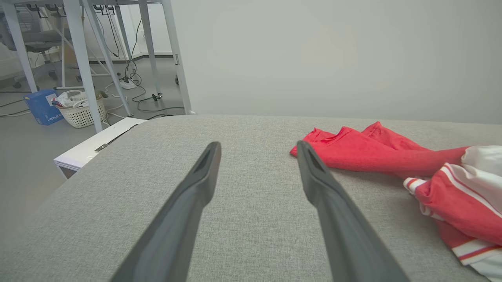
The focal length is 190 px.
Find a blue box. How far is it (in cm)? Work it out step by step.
Position in the image: (46, 112)
Opposite edges: (38, 91), (49, 124)
Span in the image = sqrt((49 - 38)^2 + (124 - 91)^2) = 35 px
Physical span: about 21.5 cm
Distance from the camera = focal length * physical span / span in the image = 190 * 21.5 / 35 = 116.7 cm
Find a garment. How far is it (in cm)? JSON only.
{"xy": [457, 194], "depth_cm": 18.5}
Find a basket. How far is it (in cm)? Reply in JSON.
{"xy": [77, 114], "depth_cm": 111.8}
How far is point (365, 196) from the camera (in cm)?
24.2
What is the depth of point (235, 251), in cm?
19.4
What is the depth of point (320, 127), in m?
0.397
